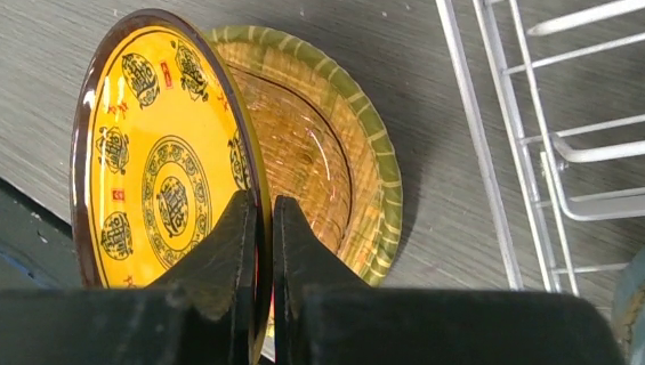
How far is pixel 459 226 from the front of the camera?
0.255 meters

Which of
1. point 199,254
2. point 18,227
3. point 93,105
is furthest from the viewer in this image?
point 18,227

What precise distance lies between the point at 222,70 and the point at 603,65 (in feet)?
0.539

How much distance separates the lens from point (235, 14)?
273 mm

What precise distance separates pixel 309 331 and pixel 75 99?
14.27 inches

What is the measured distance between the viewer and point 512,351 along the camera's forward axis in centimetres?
3.4

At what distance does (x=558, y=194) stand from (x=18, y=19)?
0.376 metres

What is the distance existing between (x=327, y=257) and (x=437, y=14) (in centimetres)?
17.4

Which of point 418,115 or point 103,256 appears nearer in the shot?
point 103,256

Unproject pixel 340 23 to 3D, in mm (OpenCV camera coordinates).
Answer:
(9, -82, 251)

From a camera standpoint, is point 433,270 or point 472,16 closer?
point 472,16

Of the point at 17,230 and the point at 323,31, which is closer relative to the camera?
the point at 323,31

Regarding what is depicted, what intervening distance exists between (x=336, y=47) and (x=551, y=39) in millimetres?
99

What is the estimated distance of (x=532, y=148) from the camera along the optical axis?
0.233m

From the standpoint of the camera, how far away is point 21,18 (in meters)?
0.344

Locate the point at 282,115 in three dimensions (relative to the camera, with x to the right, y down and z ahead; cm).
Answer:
(-2.2, -3.6, 26.2)

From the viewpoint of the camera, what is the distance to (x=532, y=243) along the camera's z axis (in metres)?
0.243

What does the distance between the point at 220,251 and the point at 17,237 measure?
0.400 meters

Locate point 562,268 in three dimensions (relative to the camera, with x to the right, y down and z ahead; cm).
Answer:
(10.9, 3.9, 24.0)

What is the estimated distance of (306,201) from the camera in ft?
0.899

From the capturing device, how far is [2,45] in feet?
1.178

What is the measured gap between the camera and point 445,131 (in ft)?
0.804

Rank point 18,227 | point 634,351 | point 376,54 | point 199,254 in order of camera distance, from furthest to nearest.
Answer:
point 18,227 > point 376,54 > point 634,351 > point 199,254
